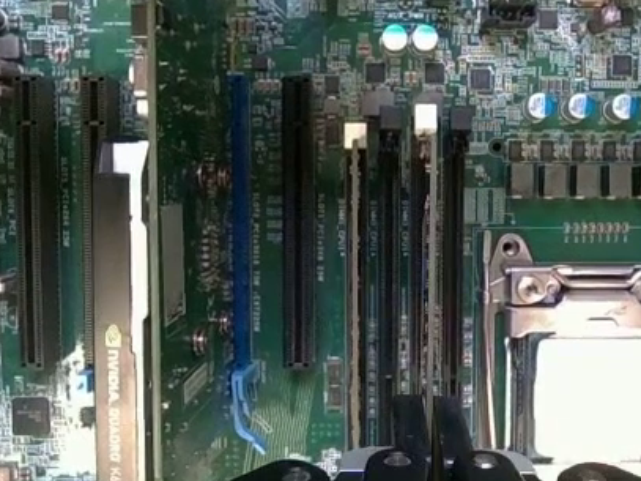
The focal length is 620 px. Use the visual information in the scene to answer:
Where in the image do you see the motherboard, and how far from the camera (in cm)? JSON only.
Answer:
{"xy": [616, 27], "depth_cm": 18.8}

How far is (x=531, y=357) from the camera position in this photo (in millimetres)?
191

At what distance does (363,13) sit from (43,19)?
0.331ft

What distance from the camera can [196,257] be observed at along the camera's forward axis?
157 millimetres

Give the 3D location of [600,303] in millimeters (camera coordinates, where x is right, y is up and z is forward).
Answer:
(89, -20, 189)

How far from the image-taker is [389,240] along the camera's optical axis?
0.19 meters

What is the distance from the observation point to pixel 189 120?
0.492 ft

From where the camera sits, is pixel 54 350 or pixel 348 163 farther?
pixel 54 350

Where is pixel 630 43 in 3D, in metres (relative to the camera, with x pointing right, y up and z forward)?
(0.099, 0.063, 0.188)

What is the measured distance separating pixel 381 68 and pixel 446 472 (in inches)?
4.98

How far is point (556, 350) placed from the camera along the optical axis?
0.19m

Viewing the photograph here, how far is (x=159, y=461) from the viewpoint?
0.14m

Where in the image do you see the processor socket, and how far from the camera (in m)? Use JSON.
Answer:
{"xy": [599, 376], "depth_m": 0.189}

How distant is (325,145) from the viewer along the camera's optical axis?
7.77 inches

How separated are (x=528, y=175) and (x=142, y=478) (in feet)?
0.44

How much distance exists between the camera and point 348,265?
7.57 inches

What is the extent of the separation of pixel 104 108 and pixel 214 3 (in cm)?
4.9
